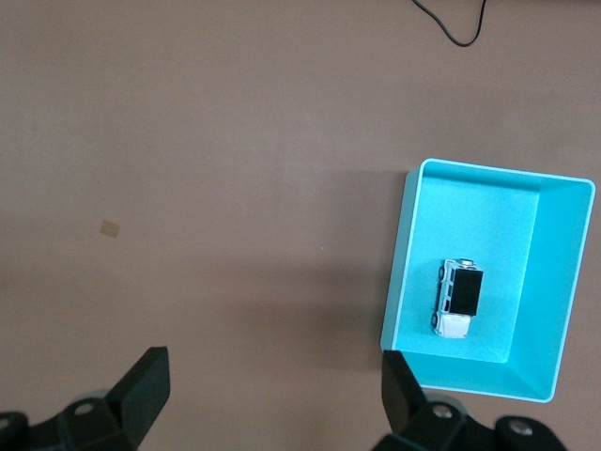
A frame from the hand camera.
Relative to the hand, does the bin seen at (395, 282) fall on the left or right?
The side of the gripper that the bin seen at (395, 282) is on is the right.

distance from camera to the bin seen at (395, 282), in mm?
The camera is separated from the bin seen at (395, 282) by 553 mm.

